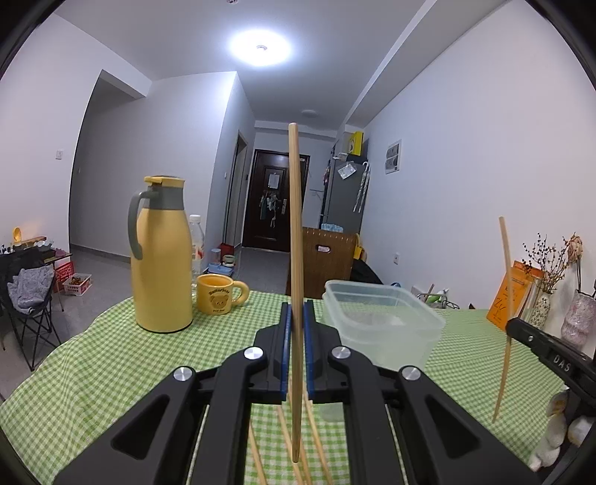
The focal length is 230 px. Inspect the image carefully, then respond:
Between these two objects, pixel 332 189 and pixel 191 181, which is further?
pixel 332 189

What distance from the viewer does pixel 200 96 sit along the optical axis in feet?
7.490

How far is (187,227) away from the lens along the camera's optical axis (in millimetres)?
440

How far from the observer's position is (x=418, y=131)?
1667mm

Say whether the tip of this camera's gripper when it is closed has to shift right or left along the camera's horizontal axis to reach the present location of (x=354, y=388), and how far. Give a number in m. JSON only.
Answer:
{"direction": "right", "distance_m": 0.018}

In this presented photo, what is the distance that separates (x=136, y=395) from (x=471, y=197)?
5.270 ft

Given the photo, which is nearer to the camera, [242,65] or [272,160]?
[242,65]

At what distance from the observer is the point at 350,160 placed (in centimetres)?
304.8

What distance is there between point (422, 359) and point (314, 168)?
482.3 centimetres

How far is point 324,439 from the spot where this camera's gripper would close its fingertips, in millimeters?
245

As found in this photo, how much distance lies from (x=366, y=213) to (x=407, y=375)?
3133 mm

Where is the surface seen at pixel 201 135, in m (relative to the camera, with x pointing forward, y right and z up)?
(2.396, -1.165, 1.437)

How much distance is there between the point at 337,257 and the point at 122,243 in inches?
118.98

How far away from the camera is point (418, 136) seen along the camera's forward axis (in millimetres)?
1666

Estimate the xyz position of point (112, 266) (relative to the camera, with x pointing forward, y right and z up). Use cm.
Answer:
(241.1, -252.9, -20.6)

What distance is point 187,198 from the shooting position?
2.544m

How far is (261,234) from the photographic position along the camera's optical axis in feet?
16.141

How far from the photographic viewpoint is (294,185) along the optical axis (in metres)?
0.140

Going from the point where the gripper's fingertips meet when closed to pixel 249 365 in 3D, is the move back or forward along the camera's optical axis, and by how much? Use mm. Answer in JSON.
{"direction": "back", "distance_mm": 61}

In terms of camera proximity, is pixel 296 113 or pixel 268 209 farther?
pixel 268 209

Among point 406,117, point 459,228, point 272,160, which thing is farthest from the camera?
point 272,160

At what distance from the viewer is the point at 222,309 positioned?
1.781 feet

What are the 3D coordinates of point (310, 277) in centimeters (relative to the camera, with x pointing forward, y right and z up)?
(137.6, 8.6, -15.1)

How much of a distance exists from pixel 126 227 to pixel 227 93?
2273 mm

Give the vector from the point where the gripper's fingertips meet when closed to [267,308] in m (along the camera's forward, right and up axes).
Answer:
(0.493, -0.079, -0.122)

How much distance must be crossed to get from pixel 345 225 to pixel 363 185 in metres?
0.630

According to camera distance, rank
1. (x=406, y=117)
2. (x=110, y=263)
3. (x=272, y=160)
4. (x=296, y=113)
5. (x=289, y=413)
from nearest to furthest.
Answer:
(x=289, y=413), (x=406, y=117), (x=110, y=263), (x=296, y=113), (x=272, y=160)
